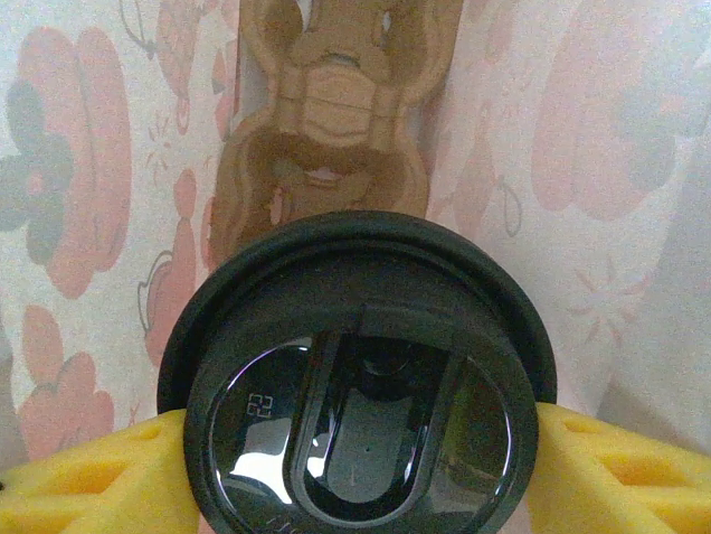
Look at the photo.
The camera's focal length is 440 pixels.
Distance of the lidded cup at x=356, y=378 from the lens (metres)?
The depth is 0.077 m.
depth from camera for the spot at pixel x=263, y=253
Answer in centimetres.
It's about 8.5 cm away.
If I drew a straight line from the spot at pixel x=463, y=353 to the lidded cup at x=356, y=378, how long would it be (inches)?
~0.8 in
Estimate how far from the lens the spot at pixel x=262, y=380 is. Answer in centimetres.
7.7 cm, roughly.
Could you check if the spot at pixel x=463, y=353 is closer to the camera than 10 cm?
yes
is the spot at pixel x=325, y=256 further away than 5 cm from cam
yes
